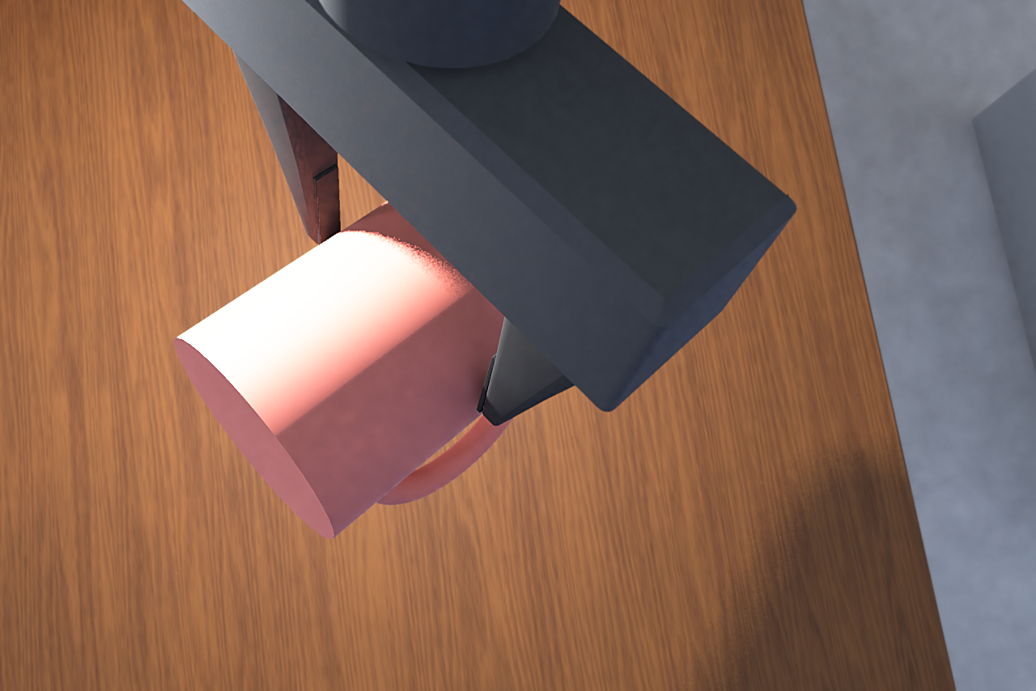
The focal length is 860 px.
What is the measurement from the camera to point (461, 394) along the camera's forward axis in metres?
0.24

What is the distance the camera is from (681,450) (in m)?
0.52

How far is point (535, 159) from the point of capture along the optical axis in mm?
139

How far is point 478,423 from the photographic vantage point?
0.32 metres

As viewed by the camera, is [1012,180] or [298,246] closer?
[298,246]

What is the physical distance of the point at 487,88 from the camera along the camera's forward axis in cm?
14.4

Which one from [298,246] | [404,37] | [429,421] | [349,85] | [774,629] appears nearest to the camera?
[404,37]

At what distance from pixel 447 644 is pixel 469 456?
0.24 metres

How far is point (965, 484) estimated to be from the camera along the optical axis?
3.970 ft

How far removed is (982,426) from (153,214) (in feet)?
3.73

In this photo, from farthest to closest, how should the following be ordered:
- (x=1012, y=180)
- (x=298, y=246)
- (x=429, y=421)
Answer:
(x=1012, y=180)
(x=298, y=246)
(x=429, y=421)

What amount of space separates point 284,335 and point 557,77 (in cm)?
10.7

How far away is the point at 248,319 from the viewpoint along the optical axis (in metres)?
0.22

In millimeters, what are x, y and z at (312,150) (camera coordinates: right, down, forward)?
(-54, -52, 228)

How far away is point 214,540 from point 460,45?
0.45 metres

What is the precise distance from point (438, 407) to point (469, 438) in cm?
7.7

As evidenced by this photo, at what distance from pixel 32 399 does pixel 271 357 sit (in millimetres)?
390

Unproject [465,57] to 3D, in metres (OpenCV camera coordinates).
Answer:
(-0.008, -0.047, 0.140)

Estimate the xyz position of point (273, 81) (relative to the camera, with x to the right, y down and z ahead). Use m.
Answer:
(-0.051, -0.055, 0.181)

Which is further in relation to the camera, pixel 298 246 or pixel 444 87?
pixel 298 246

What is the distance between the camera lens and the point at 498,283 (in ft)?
0.53

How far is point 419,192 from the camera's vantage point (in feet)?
0.53
